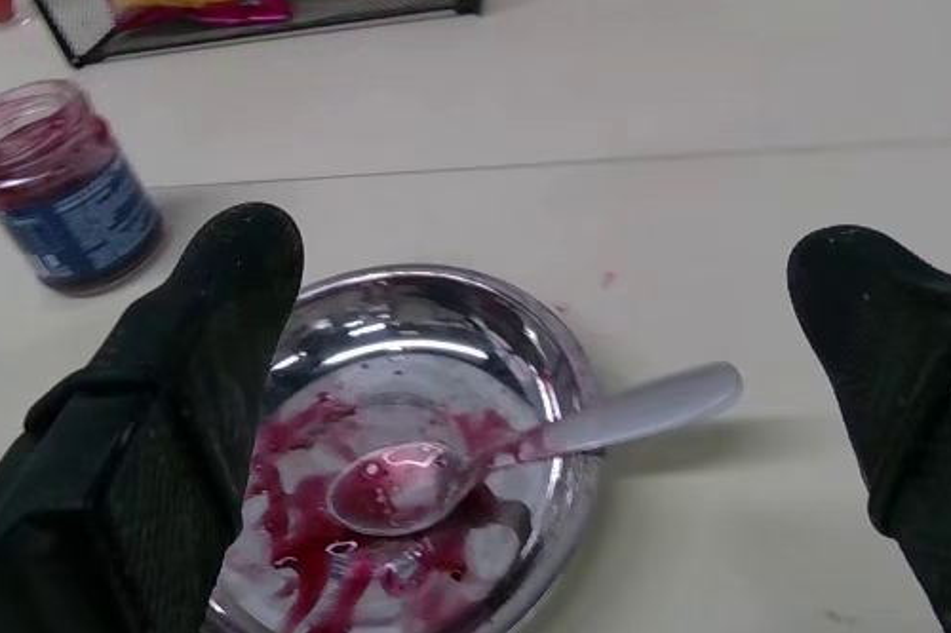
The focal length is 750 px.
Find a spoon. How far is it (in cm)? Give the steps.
Pixel: (396, 489)
Opposite edges: (327, 508), (731, 405)
Size in pixels = √((731 - 327)² + (508 - 405)²) = 417 px
Physical size ≈ 11.9 cm
Distance = focal length × physical size / size in pixels = 750 × 11.9 / 417 = 21.4 cm
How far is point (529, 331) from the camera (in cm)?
23.8
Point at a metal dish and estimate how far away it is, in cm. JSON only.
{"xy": [430, 350], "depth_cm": 25.2}
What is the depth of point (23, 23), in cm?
63.2
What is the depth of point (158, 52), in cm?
52.6
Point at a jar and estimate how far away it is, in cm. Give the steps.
Pixel: (42, 160)
Opposite edges: (0, 95), (121, 277)
Size in pixels = √((121 - 0)² + (277 - 95)²) = 219 px
Physical size ≈ 9.0 cm
Distance = focal length × physical size / size in pixels = 750 × 9.0 / 219 = 30.8 cm
